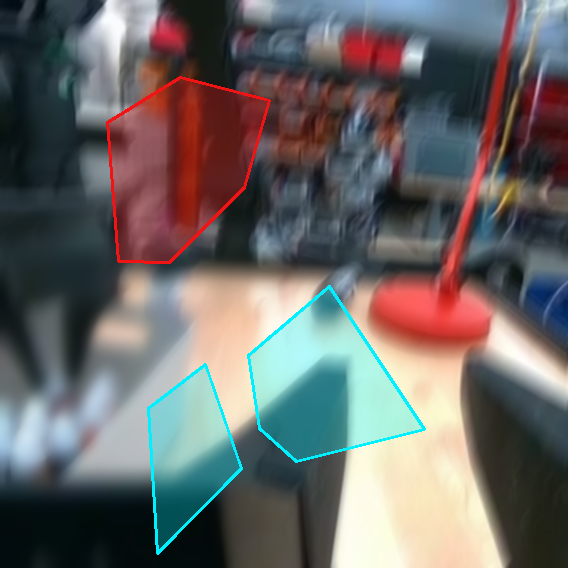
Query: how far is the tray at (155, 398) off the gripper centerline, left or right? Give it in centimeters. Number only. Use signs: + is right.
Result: -13.0
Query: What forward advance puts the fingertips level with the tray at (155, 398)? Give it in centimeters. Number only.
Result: 16.1
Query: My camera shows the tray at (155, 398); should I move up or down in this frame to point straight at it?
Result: down
